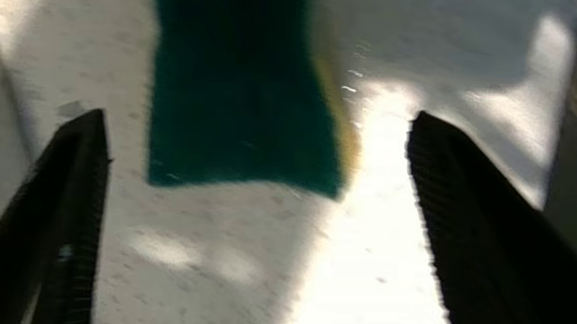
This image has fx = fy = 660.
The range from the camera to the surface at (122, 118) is 7.8 inches.
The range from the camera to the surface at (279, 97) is 6.9 inches.
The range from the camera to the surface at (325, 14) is 6.8 inches.
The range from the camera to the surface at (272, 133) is 7.0 inches.
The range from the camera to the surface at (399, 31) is 6.9 inches.
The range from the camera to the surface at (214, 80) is 6.7 inches.
